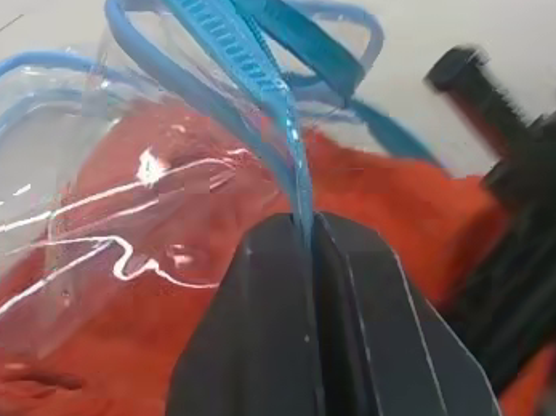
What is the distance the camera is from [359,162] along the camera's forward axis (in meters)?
0.199

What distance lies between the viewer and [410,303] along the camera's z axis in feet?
0.231

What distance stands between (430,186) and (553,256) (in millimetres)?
50

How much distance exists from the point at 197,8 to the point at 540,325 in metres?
0.104

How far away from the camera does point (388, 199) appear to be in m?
0.189

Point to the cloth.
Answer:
(151, 370)

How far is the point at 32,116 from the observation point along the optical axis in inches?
10.43

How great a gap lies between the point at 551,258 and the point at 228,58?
8.6 cm

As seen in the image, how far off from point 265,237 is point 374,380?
24 millimetres

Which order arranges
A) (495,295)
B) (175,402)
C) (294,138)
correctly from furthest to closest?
1. (495,295)
2. (294,138)
3. (175,402)

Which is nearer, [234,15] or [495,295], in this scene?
[234,15]

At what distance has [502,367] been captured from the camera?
147 millimetres

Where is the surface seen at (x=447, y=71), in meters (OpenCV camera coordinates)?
(0.050, -0.040, 0.187)

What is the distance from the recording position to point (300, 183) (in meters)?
0.097

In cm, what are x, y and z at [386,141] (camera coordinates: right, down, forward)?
(4.1, -2.5, 23.9)

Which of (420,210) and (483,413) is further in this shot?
(420,210)

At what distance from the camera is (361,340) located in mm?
65

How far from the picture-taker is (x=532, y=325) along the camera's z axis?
14.8cm
